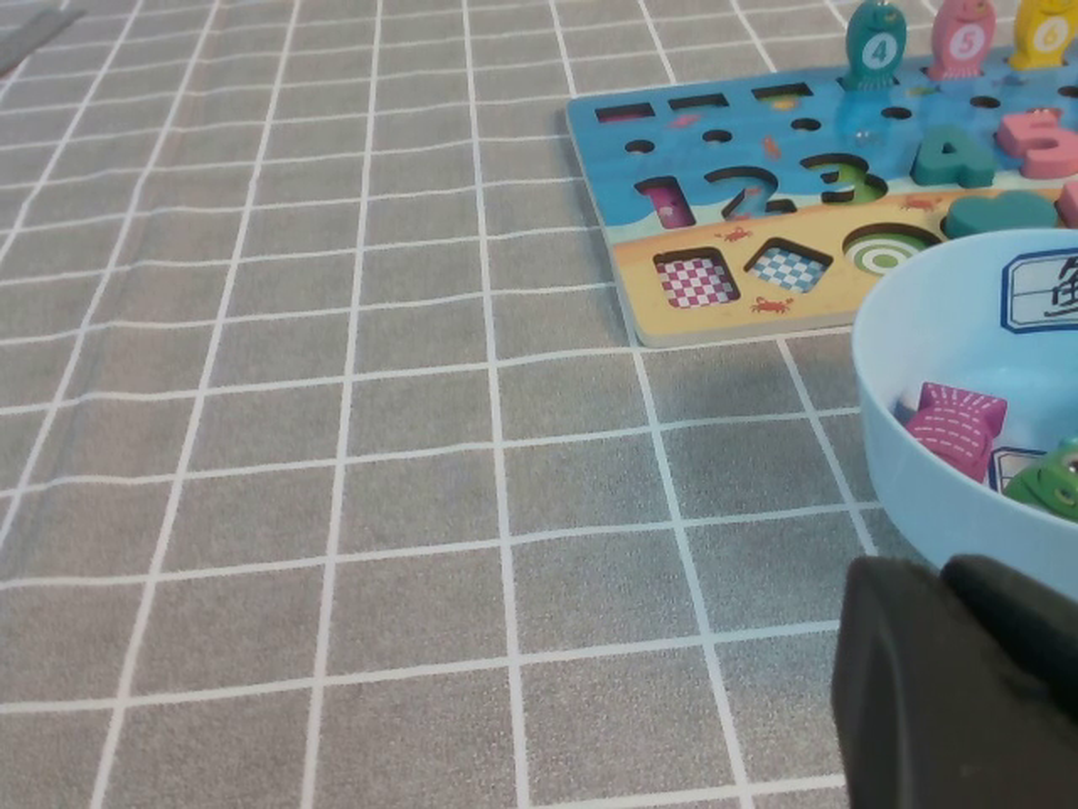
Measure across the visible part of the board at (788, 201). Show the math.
Physical size ≈ 18.0 cm
Endpoints: (602, 224), (1022, 173)
Size in pixels = √((1022 − 602)² + (224 − 173)²) = 423 px
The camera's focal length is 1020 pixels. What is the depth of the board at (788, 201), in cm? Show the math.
Distance = focal length × physical size ÷ size in pixels = 1020 × 18.0 ÷ 423 = 43.4 cm
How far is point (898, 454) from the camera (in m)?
0.26
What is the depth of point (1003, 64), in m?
0.52
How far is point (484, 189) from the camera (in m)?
0.48
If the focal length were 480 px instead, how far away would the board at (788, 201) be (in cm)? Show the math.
Distance = focal length × physical size ÷ size in pixels = 480 × 18.0 ÷ 423 = 20.4 cm
